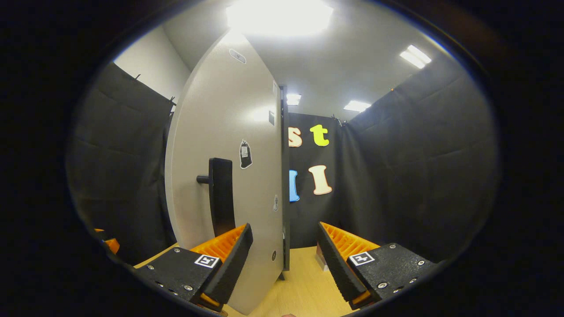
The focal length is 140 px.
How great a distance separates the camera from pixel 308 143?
144.3cm

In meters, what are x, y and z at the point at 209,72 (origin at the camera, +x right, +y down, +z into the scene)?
(-0.097, -0.135, 0.134)

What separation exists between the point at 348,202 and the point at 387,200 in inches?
16.34

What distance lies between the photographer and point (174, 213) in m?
0.091

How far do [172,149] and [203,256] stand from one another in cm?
10.3

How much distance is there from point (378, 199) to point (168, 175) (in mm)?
1238

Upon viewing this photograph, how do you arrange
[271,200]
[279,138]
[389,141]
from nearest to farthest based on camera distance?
[271,200], [279,138], [389,141]

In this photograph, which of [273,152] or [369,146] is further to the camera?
[369,146]

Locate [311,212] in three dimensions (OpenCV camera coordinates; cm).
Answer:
(26.2, 51.7, 118.6)

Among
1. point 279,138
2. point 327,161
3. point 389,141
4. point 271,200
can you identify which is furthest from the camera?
point 327,161

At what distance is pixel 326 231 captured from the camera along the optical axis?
12.1 cm

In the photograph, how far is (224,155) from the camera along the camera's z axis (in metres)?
0.182

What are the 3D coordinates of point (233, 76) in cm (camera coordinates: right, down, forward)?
(-8.5, -17.0, 19.6)

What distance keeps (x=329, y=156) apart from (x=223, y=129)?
4.473 feet

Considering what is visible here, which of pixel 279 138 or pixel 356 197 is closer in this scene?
pixel 279 138

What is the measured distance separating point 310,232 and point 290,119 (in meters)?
1.325

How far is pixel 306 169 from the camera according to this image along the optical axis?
1333 millimetres

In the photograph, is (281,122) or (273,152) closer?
(273,152)

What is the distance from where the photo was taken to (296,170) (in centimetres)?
131.7

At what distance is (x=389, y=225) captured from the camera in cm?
72.9

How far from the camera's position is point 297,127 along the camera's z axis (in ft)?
4.897

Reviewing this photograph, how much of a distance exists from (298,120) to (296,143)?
13.28 inches

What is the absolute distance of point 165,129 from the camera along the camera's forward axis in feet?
3.682
